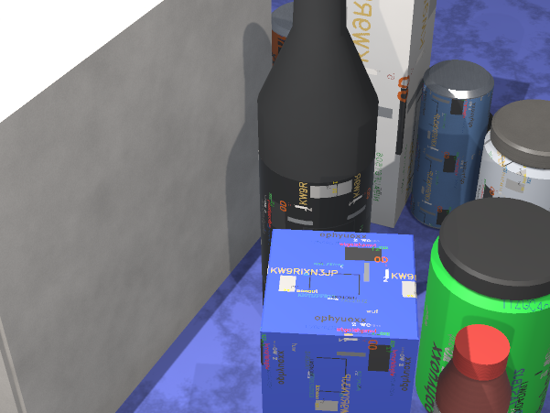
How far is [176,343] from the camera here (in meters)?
0.685

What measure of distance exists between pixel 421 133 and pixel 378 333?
13.43 inches

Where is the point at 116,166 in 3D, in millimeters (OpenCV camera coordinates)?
(-92, -23, 548)

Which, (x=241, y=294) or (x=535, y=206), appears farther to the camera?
(x=241, y=294)

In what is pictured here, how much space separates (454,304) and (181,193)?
195mm

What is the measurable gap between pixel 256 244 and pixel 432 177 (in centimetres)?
15.1

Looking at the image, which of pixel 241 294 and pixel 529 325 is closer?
pixel 529 325

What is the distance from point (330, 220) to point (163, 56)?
148 millimetres

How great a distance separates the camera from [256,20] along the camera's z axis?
2.145 feet

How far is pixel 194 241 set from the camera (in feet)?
2.193

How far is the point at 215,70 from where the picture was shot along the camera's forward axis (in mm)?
622

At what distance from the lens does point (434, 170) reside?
74.2 centimetres

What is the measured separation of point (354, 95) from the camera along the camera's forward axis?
564mm

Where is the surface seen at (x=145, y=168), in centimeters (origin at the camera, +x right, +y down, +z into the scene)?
(-7.9, -2.3, 57.8)

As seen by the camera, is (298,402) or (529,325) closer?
(298,402)

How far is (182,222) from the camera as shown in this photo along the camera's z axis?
64.3cm

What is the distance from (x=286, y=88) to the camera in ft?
1.845
